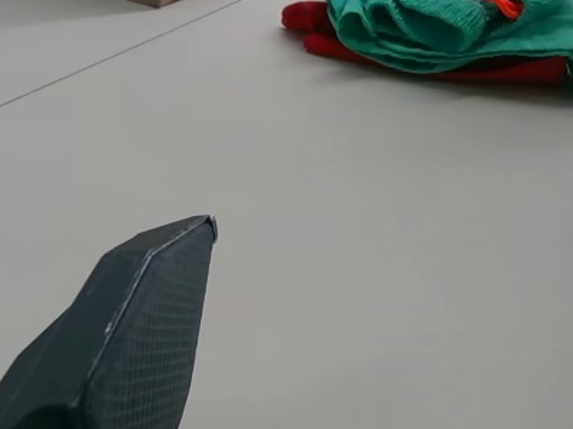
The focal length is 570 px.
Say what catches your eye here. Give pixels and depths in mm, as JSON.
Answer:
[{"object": "red t-shirt", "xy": [464, 73], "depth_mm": 405}]

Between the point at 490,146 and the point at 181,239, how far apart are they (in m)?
0.282

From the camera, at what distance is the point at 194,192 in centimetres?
26.9

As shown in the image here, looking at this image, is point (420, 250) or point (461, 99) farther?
point (461, 99)

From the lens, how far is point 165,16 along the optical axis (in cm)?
50.0

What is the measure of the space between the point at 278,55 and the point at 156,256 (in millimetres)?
383

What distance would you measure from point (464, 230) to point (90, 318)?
213 mm

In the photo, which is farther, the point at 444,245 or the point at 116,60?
the point at 116,60

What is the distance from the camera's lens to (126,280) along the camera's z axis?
72 mm

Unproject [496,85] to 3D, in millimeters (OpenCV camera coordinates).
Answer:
(160, -99, 413)

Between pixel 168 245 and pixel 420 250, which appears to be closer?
pixel 168 245

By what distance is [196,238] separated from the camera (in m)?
0.094

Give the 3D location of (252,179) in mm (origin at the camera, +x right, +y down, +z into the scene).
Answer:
(-16, -17, 282)

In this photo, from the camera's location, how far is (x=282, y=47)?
0.451m

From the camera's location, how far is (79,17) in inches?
18.87

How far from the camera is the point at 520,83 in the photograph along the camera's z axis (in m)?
0.410

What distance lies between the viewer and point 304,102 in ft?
1.194

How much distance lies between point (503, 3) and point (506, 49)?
35mm
